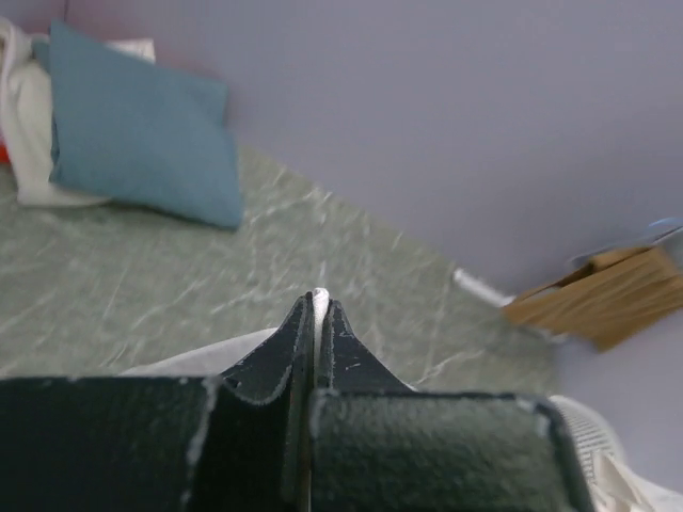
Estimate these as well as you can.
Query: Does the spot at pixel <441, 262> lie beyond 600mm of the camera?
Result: yes
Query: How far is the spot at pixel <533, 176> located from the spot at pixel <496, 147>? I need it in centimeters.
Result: about 9.6cm
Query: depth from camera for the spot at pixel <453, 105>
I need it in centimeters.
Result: about 66.0cm
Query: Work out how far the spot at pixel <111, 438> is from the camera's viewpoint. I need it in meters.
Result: about 0.031m
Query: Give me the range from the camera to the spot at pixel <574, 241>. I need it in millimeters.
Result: about 849mm
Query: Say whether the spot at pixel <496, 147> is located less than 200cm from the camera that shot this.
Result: yes
